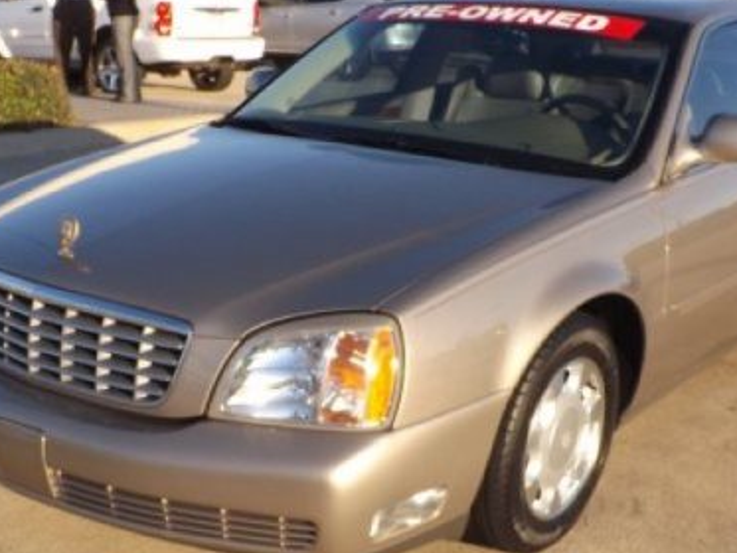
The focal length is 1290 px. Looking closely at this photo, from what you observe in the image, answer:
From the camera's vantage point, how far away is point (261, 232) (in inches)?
140

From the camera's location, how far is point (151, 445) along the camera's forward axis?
3091 millimetres

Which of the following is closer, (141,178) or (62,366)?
(62,366)

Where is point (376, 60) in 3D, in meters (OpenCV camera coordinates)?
(0.03, -0.80, 4.91)

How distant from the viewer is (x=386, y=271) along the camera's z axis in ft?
10.8

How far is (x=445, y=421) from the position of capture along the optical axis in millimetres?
3197

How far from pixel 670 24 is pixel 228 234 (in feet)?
6.46

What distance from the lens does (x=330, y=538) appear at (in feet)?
9.91

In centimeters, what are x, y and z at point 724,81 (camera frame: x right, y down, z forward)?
(129, -70, 476)

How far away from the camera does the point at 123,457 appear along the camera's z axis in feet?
10.2

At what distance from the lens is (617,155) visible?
13.7 feet

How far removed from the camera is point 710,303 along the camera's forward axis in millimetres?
4492

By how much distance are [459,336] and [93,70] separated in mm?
12942

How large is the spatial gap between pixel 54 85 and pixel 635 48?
813 cm

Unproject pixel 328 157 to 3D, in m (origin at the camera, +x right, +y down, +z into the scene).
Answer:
(-0.13, -0.38, 4.24)

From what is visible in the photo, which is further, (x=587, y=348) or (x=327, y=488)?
(x=587, y=348)

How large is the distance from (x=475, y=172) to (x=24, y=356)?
1.49m

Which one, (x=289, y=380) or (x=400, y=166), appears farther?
(x=400, y=166)

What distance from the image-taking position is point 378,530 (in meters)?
3.10

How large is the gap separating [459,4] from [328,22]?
17455mm

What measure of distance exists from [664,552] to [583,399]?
55 centimetres
